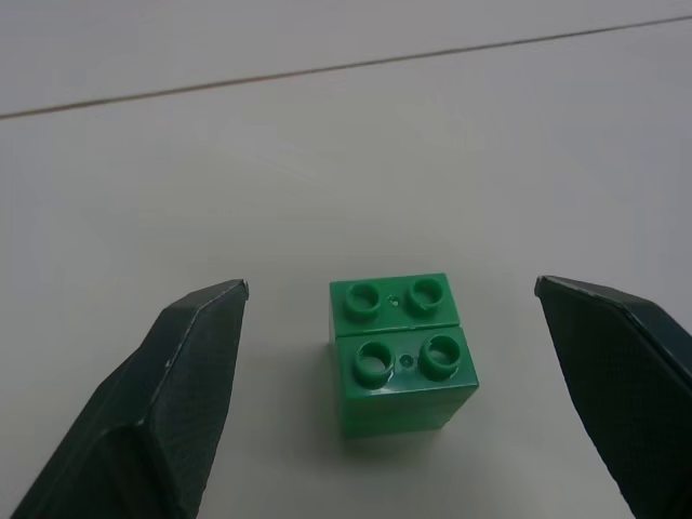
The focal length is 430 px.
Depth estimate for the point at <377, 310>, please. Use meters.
0.104 m
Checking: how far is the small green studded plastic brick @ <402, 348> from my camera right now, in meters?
0.100 m
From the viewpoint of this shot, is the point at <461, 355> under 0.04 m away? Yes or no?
No
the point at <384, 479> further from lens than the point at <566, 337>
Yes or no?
Yes
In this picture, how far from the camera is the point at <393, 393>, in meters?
0.094 m
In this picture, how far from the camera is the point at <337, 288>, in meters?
0.109 m
